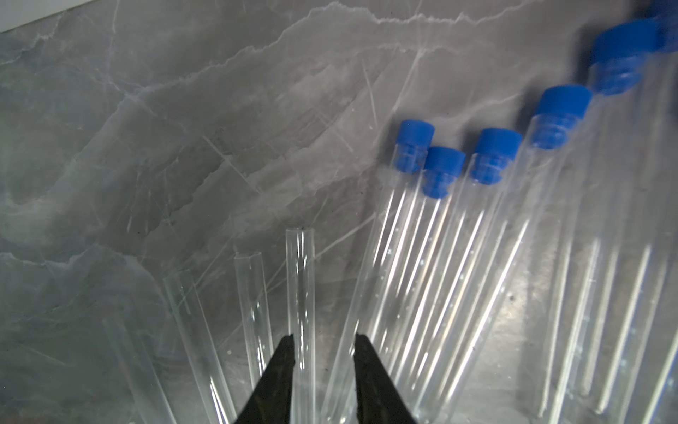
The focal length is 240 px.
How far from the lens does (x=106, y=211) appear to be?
0.166m

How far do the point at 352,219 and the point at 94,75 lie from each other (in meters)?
0.199

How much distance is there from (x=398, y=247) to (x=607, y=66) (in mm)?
106

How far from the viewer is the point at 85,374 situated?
0.595ft

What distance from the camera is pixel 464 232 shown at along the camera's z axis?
0.113m

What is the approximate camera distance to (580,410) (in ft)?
0.347

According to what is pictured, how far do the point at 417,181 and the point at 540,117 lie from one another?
0.053 metres

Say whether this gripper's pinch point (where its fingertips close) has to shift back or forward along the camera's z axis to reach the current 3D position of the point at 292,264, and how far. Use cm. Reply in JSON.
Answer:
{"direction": "forward", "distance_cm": 3.9}

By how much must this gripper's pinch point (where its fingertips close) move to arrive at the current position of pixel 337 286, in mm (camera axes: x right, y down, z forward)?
(3, -13, 34)

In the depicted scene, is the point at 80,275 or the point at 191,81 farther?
the point at 80,275

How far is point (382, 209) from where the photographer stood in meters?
0.121

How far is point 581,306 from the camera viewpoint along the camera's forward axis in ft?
0.339

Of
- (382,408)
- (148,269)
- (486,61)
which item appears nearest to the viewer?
(382,408)

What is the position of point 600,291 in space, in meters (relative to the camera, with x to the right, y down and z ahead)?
(0.116, 0.032, 0.101)

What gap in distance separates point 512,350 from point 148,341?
0.722 ft

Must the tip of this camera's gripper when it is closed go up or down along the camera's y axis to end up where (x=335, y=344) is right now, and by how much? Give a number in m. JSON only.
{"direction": "down", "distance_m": 0.018}

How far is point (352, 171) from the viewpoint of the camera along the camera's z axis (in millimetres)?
124

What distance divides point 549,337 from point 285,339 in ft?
0.387

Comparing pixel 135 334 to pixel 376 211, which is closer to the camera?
pixel 376 211

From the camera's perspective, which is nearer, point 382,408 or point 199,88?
point 382,408

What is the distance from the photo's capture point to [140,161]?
0.157m

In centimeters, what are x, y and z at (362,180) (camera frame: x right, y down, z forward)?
(1.6, -1.5, 12.3)

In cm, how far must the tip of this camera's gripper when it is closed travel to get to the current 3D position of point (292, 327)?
4.9

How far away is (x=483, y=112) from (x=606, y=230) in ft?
0.227

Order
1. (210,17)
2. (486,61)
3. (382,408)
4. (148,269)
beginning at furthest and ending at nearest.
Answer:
1. (148,269)
2. (210,17)
3. (486,61)
4. (382,408)

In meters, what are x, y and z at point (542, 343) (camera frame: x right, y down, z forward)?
(0.096, 0.056, 0.108)

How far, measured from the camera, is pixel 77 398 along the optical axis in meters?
0.185
